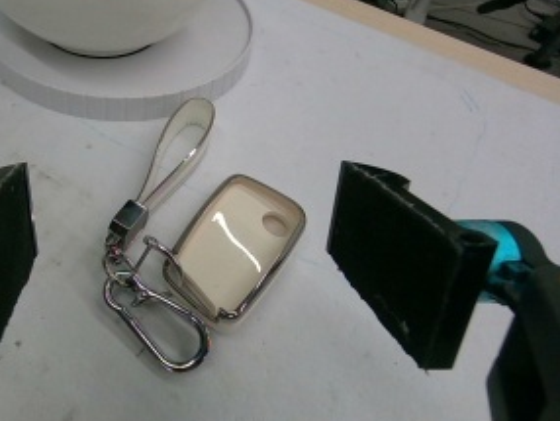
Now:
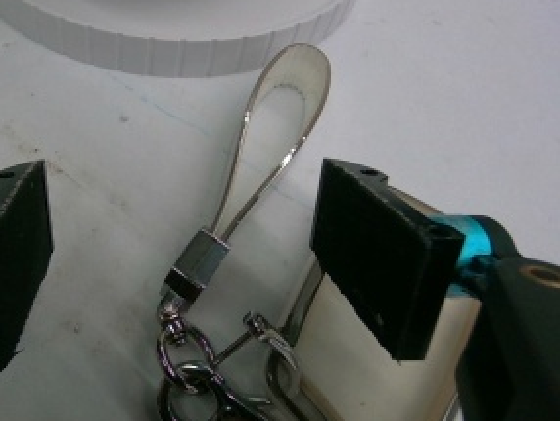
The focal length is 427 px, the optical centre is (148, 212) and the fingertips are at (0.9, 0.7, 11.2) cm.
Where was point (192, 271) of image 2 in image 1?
[124, 220]
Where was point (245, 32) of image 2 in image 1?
[164, 91]
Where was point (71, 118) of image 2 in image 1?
[56, 147]
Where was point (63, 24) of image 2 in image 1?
[50, 90]
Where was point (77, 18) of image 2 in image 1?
[59, 86]
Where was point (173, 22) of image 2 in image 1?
[119, 87]
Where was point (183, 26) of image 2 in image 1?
[125, 89]
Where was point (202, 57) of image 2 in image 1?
[138, 108]
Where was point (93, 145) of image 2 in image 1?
[69, 163]
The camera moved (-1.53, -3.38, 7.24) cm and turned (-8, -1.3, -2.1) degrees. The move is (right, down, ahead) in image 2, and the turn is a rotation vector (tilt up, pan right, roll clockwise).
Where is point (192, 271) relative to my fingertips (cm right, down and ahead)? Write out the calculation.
In image 1: (124, 220)
Lens distortion: small
Corrected for the turn = (124, 220) rotated by (8, 1.3, 2.1) degrees = (134, 159)
Disparity in y = 159 − 271 = -112 px
Pixels from centre = 159 − 212 = -53 px
Depth = (focal length × move down − pixels from centre × move ahead) ÷ disparity = (427 × (-3.38) − (-53) × 7.24) ÷ (-112) = (-1443.26 − (-383.72)) ÷ (-112) = -1059.54 ÷ (-112) = 9.5 cm
Right of the camera = (x − centre x) × depth ÷ focal length = (192 − 148) × 9.5 ÷ 427 = 1.0 cm
Down from the camera = (y − centre y) × depth ÷ focal length = (271 − 212) × 9.5 ÷ 427 = 1.3 cm
Offset = (right, down, depth) − fingertips = (1.0, 1.3, 9.5) − (0.9, 0.7, 11.2) = (0.1, 0.6, -1.7) cm
Between the fingers? yes
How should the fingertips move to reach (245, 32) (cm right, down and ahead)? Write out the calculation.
In image 1: (164, 91)
Lens distortion: small
Corrected for the turn = (164, 91) rotated by (8, 1.3, 2.1) degrees = (181, 24)
Disparity in x = 181 − 245 = -64 px
Pixels from centre = 181 − 148 = 33 px
Depth = (focal length × move right − pixels from centre × move ahead) ÷ disparity = (427 × (-1.53) − 33 × 7.24) ÷ (-64) = (-653.31 − 238.92) ÷ (-64) = -892.23 ÷ (-64) = 13.9 cm
Right of the camera = (x − centre x) × depth ÷ focal length = (245 − 148) × 13.9 ÷ 427 = 3.2 cm
Down from the camera = (y − centre y) × depth ÷ focal length = (32 − 212) × 13.9 ÷ 427 = -5.9 cm
Offset = (right, down, depth) − fingertips = (3.2, -5.9, 13.9) − (0.9, 0.7, 11.2) = (2.3, -6.6, 2.7) cm
Between the fingers? no
